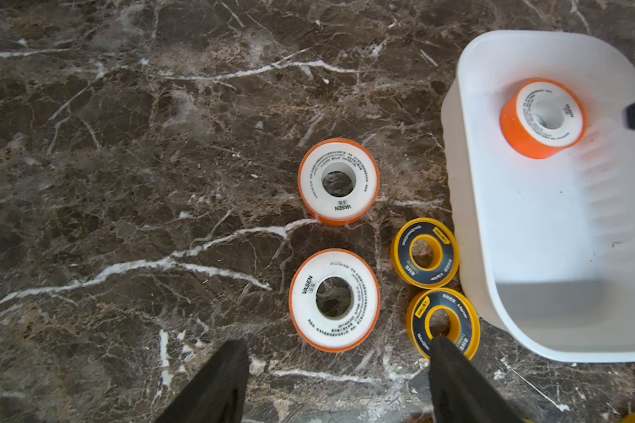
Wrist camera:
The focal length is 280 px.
**In the picture, does the path from the boxed spool near <542, 117> to the dark-faced yellow spool near <444, 321> go down or up?
(A) up
(B) down**
B

**Which direction, right or left, takes the gripper closer to the dark-faced yellow spool near <444, 321>?
(A) right
(B) left**
A

**Based on the image, should the gripper go right or left to steer clear of the storage box near <471, 211>?
(A) right
(B) left**
B

**I need the white-faced orange spool near <334, 301> at the boxed spool near <542, 117>. Do I move it left or right in the picture?
(A) left
(B) right**
B

**To get the white-faced orange spool near <334, 301> to the boxed spool near <542, 117>, which way does it have to go in the frame: down or up?
(A) up
(B) down**
A

**Assuming the white-faced orange spool near <334, 301> stays put, should the storage box near <471, 211> be carried down or up in the picture to reach it?
(A) down
(B) up**
A

**Does a forward translation of 2 inches carry the gripper's fingertips past the point level with the dark-faced yellow spool near <444, 321>?
(A) Yes
(B) No**
B

